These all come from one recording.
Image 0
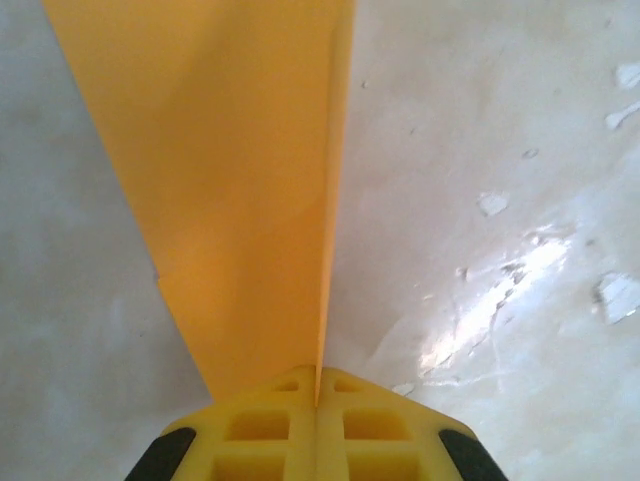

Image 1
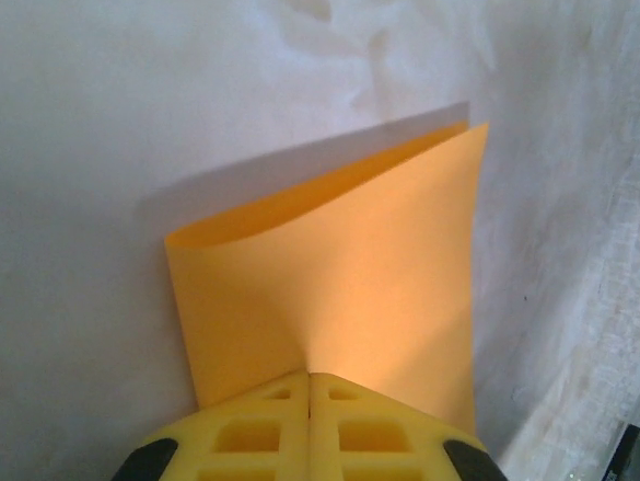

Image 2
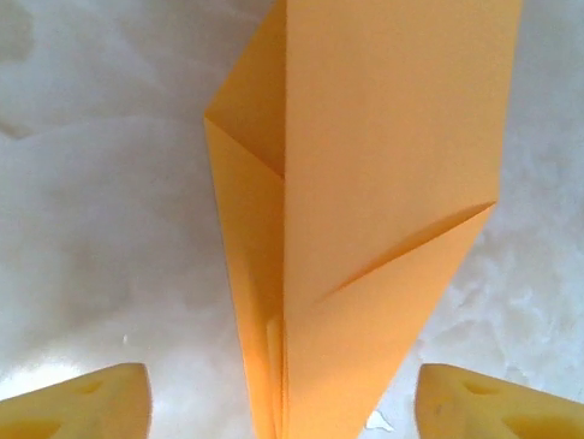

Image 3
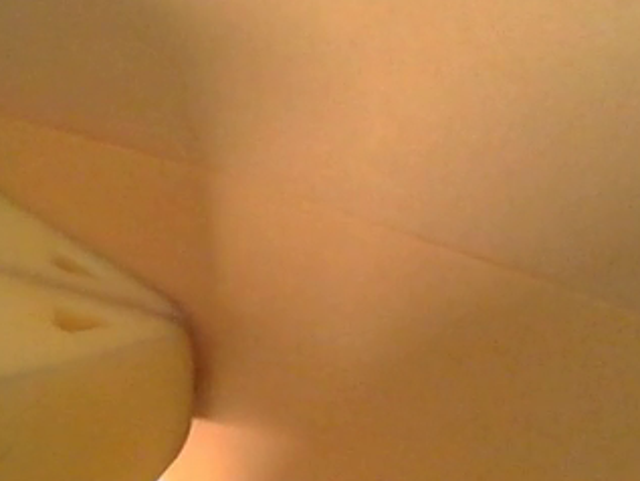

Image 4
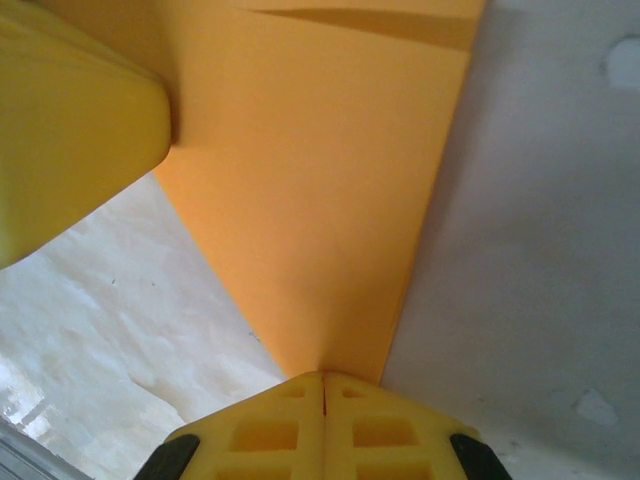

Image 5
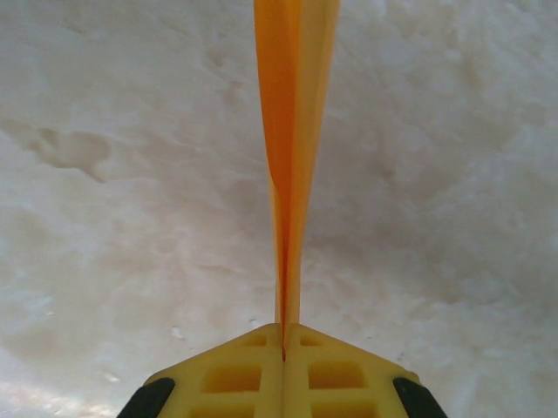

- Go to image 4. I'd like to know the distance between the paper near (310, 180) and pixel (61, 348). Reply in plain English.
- Between the paper near (310, 180) and pixel (61, 348), the distance is 12.8 cm.
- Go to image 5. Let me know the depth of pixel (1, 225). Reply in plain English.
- The depth of pixel (1, 225) is 19.3 cm.
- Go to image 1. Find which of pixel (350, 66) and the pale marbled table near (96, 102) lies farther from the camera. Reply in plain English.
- Of the two, pixel (350, 66) and the pale marbled table near (96, 102), the farther is pixel (350, 66).
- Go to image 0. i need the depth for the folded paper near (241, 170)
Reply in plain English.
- The distance between the camera and the folded paper near (241, 170) comes out to 10.2 cm.
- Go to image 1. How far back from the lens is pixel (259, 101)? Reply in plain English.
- Measured from the camera, pixel (259, 101) is 7.5 cm away.
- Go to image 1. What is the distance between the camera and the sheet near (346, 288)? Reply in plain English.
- The depth of the sheet near (346, 288) is 10.1 cm.
